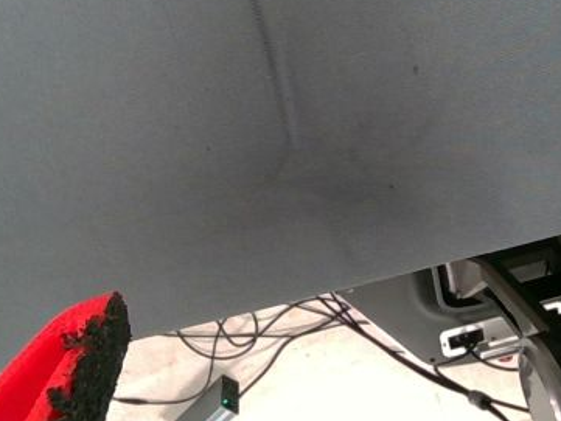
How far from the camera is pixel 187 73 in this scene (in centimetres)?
19.8

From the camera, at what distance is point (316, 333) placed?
1285 mm

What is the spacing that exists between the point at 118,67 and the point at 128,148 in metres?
0.028

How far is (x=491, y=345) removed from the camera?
3.179 feet

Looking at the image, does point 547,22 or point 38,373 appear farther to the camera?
point 547,22

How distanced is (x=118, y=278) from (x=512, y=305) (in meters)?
0.561

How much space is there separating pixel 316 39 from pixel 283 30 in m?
0.011

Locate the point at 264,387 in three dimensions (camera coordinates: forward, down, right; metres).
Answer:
(1.351, 0.388, -0.033)

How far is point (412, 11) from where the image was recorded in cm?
19.1

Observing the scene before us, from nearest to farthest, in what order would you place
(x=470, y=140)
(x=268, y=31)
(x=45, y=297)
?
(x=268, y=31) < (x=470, y=140) < (x=45, y=297)

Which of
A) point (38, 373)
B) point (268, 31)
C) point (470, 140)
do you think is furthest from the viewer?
point (470, 140)

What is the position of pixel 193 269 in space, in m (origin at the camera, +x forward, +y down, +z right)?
(0.236, 0.022, -0.033)

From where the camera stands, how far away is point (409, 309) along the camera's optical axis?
36.80 inches

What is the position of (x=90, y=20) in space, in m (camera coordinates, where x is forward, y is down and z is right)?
(0.188, -0.059, -0.059)

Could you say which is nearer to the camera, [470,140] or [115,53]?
[115,53]

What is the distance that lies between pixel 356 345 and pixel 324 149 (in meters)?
1.146

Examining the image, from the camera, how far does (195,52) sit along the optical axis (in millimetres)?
194

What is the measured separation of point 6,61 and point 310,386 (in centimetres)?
125.0

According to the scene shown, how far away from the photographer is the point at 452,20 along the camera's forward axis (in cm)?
19.3

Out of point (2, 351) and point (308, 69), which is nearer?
point (308, 69)

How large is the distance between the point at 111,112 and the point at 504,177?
0.471 ft

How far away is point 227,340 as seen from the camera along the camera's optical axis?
4.214 feet

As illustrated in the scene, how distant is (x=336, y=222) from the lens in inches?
9.01
